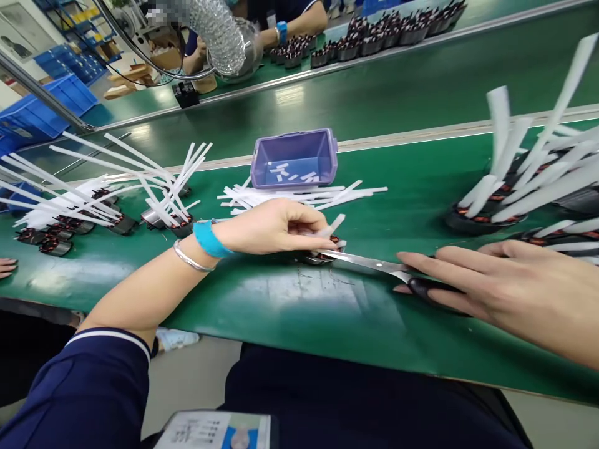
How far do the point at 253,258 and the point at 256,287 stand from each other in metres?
0.055

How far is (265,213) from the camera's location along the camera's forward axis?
187 mm

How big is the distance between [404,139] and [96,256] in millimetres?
628

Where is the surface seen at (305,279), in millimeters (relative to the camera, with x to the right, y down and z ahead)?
(4, 93, 276)

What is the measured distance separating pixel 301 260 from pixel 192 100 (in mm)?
767

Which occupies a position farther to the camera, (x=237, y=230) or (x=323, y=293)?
(x=323, y=293)

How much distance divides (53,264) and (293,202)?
1.700 ft

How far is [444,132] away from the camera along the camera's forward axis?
16.92 inches

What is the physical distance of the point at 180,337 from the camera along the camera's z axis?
74.9 centimetres

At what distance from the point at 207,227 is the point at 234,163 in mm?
308

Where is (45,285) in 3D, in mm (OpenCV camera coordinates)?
(-473, 161, 228)

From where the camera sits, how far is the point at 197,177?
0.385 m

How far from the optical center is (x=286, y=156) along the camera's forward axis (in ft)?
1.308

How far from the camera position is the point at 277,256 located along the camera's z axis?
0.294m

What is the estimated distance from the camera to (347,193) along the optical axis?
1.139 ft

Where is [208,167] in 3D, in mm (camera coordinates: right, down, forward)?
(-189, -169, 393)

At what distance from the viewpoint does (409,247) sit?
1.018 ft

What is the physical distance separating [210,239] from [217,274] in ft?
0.448

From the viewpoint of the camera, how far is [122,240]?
29.6cm
